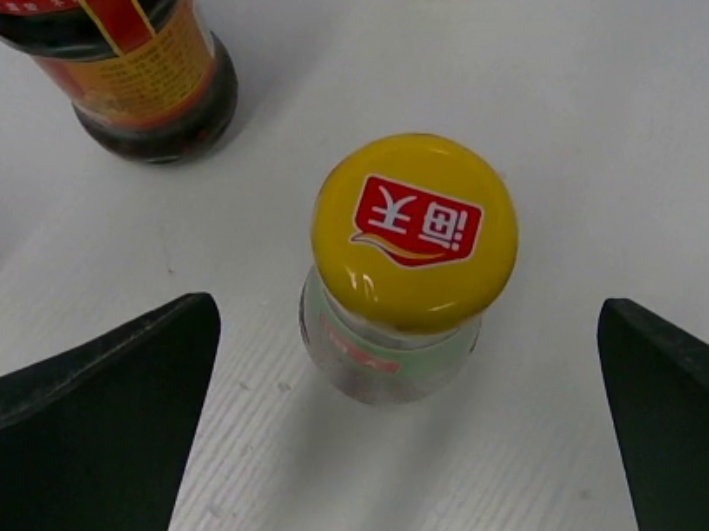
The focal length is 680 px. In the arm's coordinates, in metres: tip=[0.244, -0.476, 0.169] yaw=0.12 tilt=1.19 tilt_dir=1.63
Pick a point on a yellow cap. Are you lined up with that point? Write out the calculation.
Yellow cap: at (414, 222)
Going straight down, the gripper lands at: (407, 311)
Offset right in the picture ≈ -0.004 m
Offset up in the picture ≈ 0.005 m
Picture right, in the arm's axes = (cos(yaw), sin(yaw)) = (cos(0.12), sin(0.12)) = (0.993, 0.120)
Picture up, in the arm's axes = (-sin(yaw), cos(yaw)) = (-0.120, 0.993)
Move = offset right · picture right + offset up · picture up = -0.004 · (0.993, 0.120) + 0.005 · (-0.120, 0.993) = (-0.005, 0.004) m
New position = tip + move = (0.244, -0.476) + (-0.005, 0.004) = (0.239, -0.472) m
Length of the move = √((-0.005)² + 0.004²) = 0.006 m
Lined up (within 0.02 m)? 0.006 < 0.02, so yes
